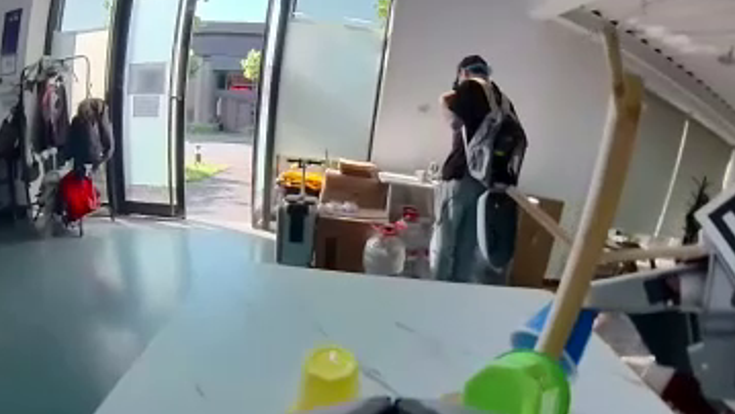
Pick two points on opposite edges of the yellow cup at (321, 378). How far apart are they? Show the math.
Actual span ~ 5.0 cm
Endpoints: (301, 378), (359, 378)
Apparent span = 359 - 301 = 58 px
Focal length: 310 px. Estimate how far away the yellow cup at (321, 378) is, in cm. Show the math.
Distance = focal length * actual span / apparent span = 310 * 5.0 / 58 = 26.7 cm
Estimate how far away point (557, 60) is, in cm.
244.4
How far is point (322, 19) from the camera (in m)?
2.351
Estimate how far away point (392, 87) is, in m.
2.453
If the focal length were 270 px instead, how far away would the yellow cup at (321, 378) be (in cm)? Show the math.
Distance = focal length * actual span / apparent span = 270 * 5.0 / 58 = 23.3 cm
